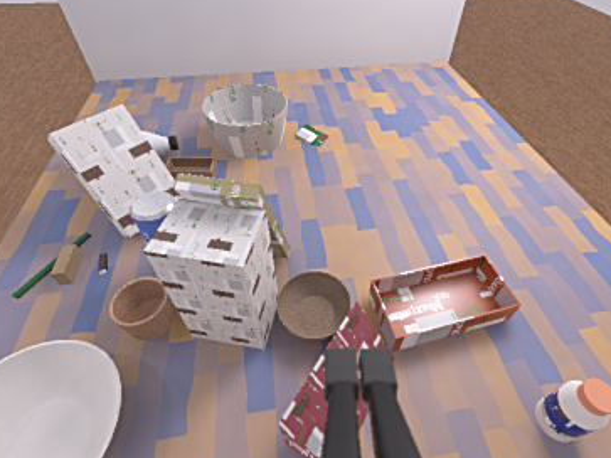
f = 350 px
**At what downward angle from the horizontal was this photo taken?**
about 49 deg

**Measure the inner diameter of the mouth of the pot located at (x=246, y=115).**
about 166mm

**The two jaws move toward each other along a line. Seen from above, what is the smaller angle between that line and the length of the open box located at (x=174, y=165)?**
about 3 deg

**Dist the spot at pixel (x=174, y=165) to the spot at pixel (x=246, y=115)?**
about 209mm

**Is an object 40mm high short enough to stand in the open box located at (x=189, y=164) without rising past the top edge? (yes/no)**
no

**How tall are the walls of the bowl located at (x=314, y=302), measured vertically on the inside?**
about 31mm

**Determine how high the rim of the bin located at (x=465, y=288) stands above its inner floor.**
about 38mm

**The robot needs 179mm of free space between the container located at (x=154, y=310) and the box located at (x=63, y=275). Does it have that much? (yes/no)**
no

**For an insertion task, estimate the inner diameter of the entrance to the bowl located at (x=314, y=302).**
about 94mm

